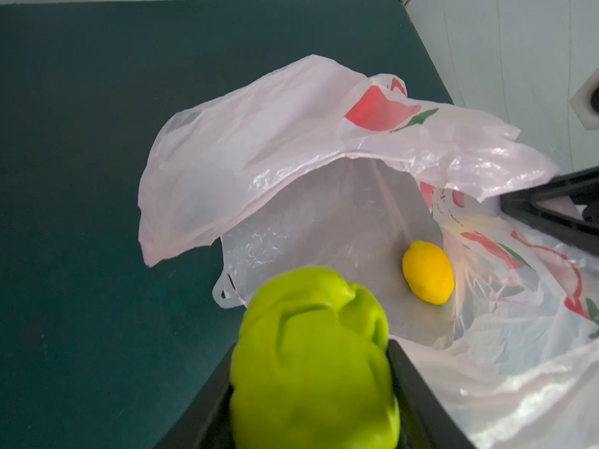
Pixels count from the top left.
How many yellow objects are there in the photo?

Just one

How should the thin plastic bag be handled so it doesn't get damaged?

Gently, without pulling hard or snagging it

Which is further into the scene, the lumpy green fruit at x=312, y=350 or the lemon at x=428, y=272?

lemon

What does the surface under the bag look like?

Dark green and flat

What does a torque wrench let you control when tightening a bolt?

How much turning force is applied

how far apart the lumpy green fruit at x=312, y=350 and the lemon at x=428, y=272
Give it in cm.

32.9

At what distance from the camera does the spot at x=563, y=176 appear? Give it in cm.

13.3

